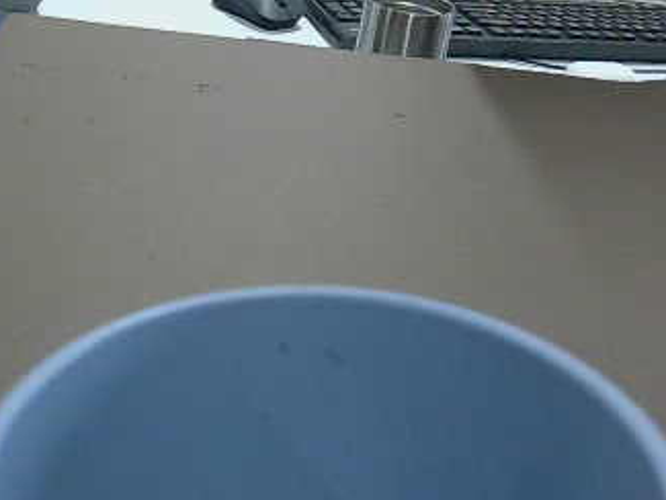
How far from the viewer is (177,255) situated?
340 millimetres

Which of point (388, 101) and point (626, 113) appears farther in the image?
point (626, 113)

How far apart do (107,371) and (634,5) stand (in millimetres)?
1058

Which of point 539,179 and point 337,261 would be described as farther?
point 539,179

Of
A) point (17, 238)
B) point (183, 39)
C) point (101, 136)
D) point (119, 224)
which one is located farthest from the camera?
point (183, 39)

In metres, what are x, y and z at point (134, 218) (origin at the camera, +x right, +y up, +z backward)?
(-0.076, 0.012, -0.357)

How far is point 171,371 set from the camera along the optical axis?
14.9cm

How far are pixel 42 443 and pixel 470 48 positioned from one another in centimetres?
81.0

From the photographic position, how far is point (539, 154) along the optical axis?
47.0 cm

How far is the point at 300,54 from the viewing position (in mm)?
542

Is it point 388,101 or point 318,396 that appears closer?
point 318,396

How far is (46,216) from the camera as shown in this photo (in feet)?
1.14

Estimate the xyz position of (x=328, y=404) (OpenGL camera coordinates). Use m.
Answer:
(-0.001, -0.026, -0.161)

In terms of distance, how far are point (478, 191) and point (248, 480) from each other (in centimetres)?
28.3

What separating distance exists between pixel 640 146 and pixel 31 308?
0.33 metres

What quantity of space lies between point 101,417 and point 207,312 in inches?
0.90

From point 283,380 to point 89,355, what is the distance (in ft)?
0.12

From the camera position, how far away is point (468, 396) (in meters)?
0.16

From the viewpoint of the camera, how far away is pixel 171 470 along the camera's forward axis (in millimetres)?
153

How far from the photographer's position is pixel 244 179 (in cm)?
40.0

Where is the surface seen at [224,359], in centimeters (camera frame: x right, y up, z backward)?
(-1.8, -1.8, -15.3)

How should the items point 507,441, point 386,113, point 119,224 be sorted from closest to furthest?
1. point 507,441
2. point 119,224
3. point 386,113

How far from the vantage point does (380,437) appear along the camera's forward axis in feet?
0.53
